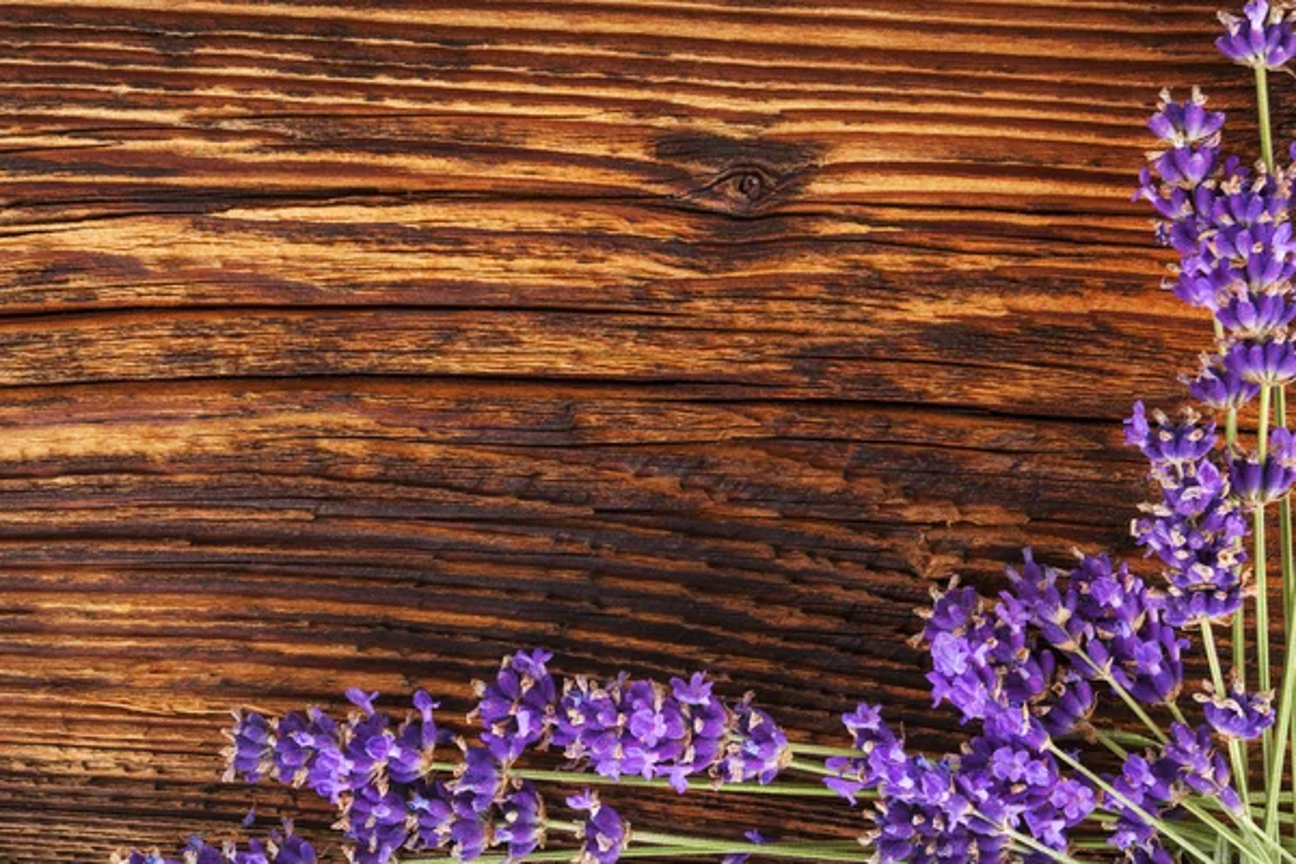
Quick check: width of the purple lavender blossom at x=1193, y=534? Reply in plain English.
I'd put it at 2.1 centimetres.

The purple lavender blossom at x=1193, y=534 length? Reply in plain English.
About 4.3 centimetres.

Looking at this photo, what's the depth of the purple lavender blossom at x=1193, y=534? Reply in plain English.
Its depth is about 41.1 centimetres.

